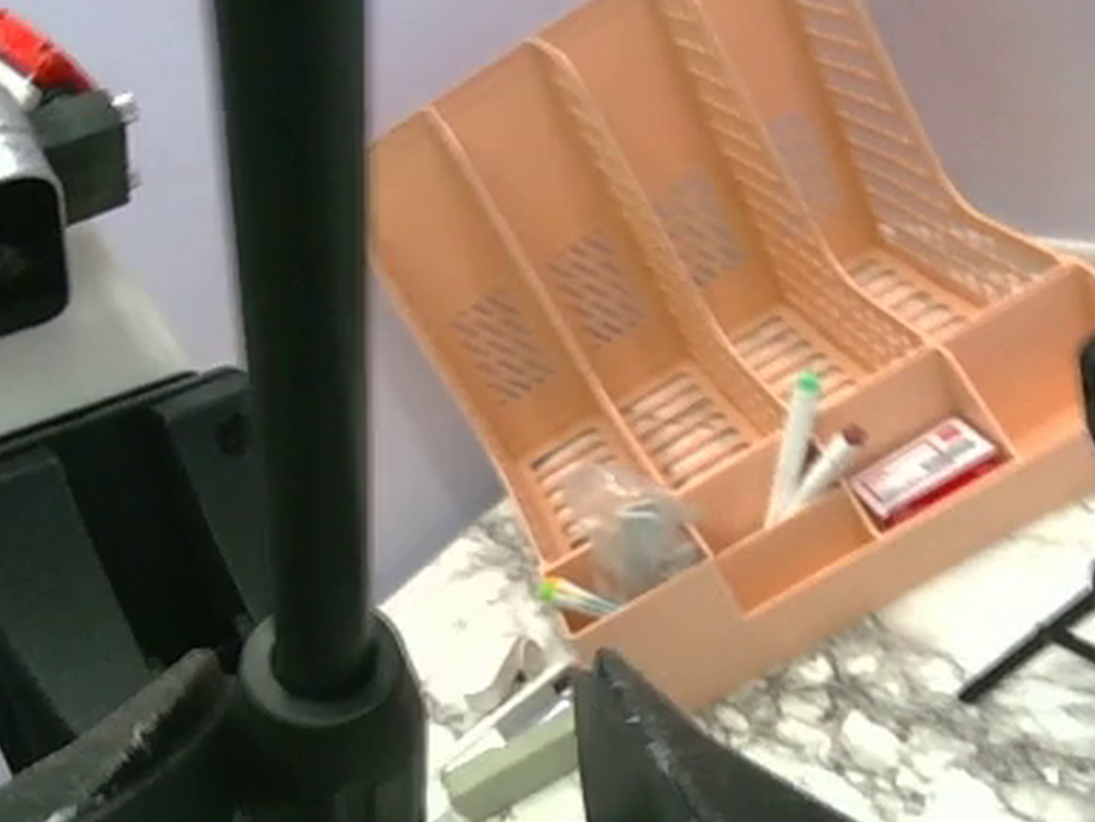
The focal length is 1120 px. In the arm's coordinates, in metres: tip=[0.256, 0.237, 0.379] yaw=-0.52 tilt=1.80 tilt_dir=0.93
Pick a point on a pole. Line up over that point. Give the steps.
Pole: at (294, 265)
Where the gripper would land: below the image
Gap right in the image ≈ 0.028 m
Gap up in the image ≈ -0.031 m (as if seen from straight overhead; perspective puts the point's pixel above the landing spot)
Image right, in the arm's axes = (cos(yaw), sin(yaw)) = (cos(-0.52), sin(-0.52)) = (0.868, -0.497)
Image up, in the arm's axes = (-sin(yaw), cos(yaw)) = (0.497, 0.868)
Move = gap right × image right + gap up × image up = 0.028 × (0.868, -0.497) + (-0.031) × (0.497, 0.868) = (0.009, -0.041) m
Target = tip + move = (0.256, 0.237) + (0.009, -0.041) = (0.265, 0.196) m
Distance to move = √(0.009² + (-0.041)²) = 0.042 m
Lined up before moving (within 0.02 m)? 0.042 ≥ 0.02, so no
